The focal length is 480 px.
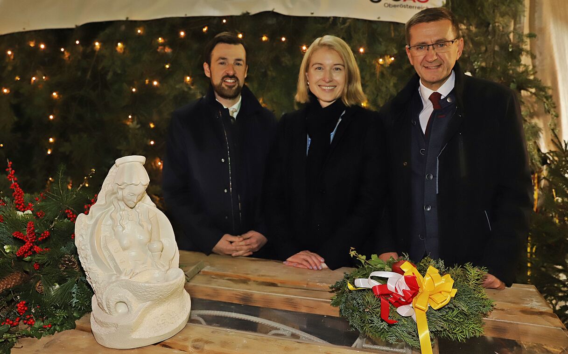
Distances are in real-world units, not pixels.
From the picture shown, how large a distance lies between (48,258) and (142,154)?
216cm

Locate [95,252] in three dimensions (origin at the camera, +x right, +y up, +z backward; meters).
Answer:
(-0.71, -0.29, -1.81)

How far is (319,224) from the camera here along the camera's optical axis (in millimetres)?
2721

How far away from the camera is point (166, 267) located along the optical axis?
188 cm

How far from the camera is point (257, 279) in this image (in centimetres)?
239

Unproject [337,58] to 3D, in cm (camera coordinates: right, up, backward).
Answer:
(30, 67, -270)

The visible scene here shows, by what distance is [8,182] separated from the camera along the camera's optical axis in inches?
153

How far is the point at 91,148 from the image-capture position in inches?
170

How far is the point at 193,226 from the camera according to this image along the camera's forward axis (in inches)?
125

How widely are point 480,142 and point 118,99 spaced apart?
3.08 metres

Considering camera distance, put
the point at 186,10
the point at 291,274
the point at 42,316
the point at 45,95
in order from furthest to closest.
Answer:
the point at 45,95 > the point at 186,10 > the point at 291,274 > the point at 42,316

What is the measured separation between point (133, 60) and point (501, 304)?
3.43 metres

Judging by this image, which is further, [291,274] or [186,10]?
[186,10]

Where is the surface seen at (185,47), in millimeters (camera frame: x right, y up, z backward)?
(-818, 1083, -3988)

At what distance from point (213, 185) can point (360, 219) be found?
1.10 meters

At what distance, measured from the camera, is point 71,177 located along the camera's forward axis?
174 inches

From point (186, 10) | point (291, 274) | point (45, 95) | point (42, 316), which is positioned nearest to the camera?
point (42, 316)

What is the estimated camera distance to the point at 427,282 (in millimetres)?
1756

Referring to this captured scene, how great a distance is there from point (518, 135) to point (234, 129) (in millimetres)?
1708

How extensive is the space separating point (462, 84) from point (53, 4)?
3.45 meters

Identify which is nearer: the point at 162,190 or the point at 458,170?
the point at 458,170

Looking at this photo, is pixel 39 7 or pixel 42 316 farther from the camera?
pixel 39 7

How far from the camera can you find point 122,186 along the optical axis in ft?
5.99
